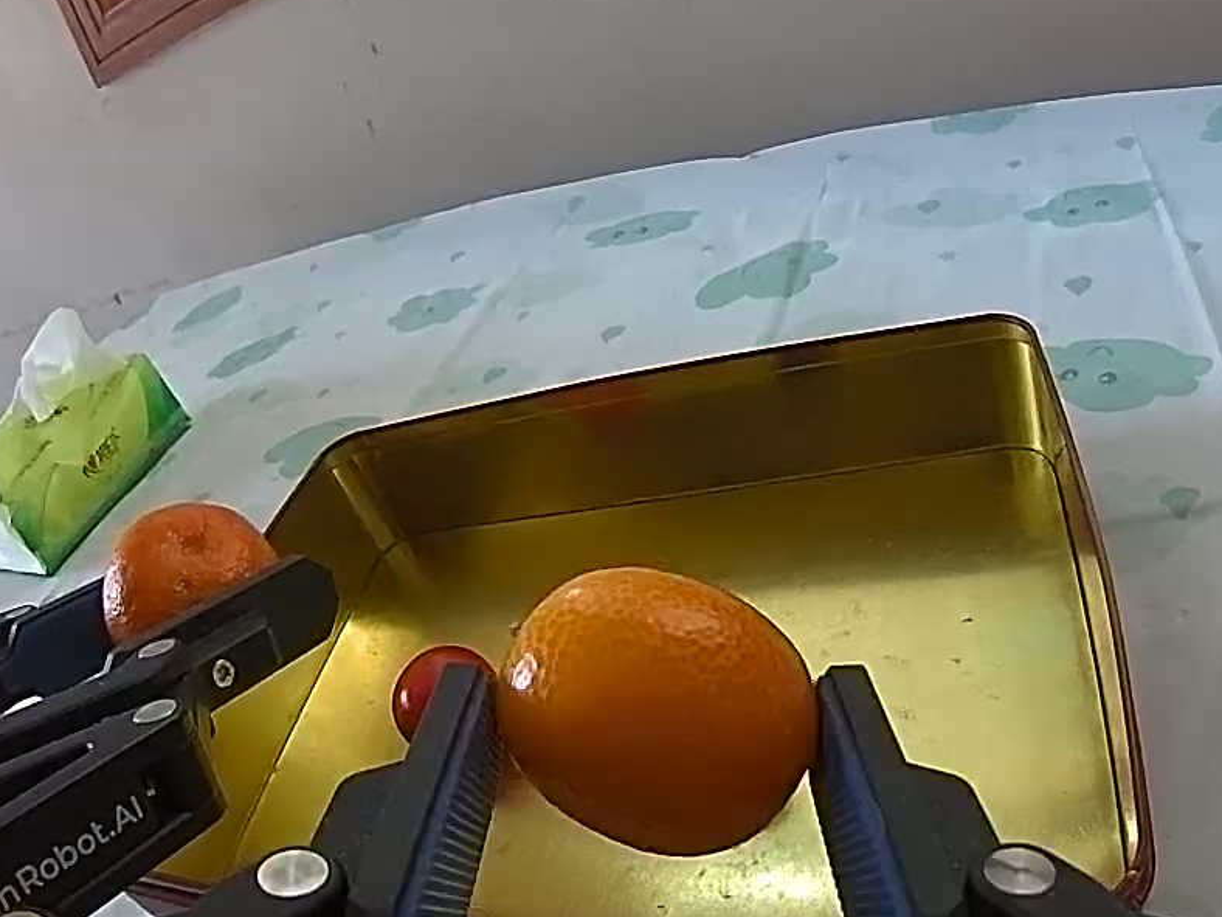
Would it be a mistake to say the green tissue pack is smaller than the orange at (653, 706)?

yes

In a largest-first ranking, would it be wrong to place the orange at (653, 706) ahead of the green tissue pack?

yes

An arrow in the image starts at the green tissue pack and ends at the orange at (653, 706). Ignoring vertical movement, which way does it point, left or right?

right

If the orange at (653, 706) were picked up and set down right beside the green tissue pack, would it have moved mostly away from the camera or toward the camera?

away from the camera

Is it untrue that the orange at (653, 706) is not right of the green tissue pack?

yes

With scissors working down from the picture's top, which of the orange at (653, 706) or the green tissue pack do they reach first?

the green tissue pack

